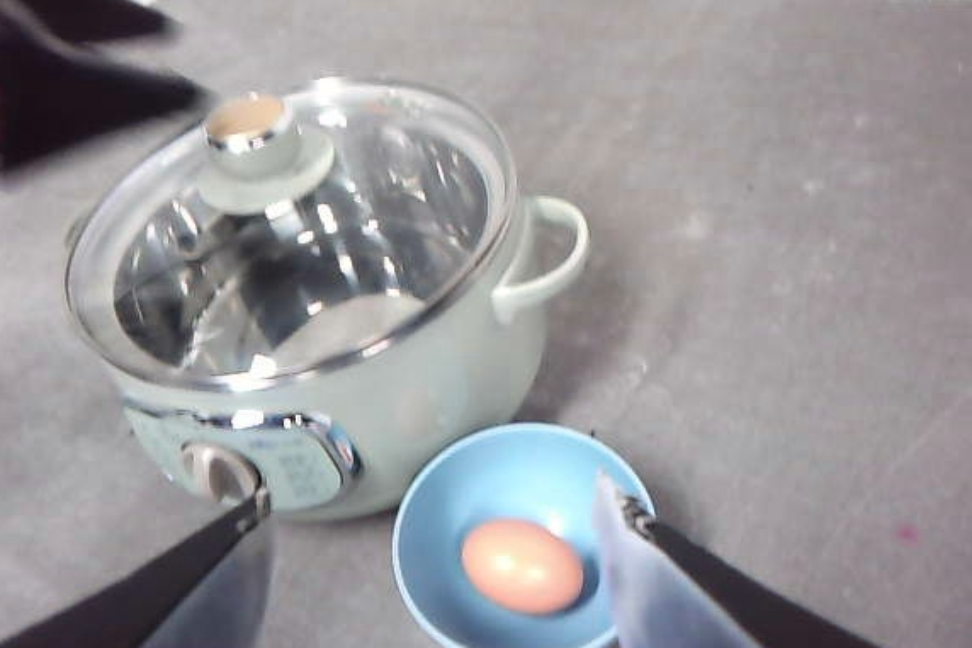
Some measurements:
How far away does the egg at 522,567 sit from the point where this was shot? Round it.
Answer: 36 cm.
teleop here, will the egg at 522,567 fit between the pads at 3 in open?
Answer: Yep.
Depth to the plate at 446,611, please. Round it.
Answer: 36 cm.
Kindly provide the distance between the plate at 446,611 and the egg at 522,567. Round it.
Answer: 4 cm.
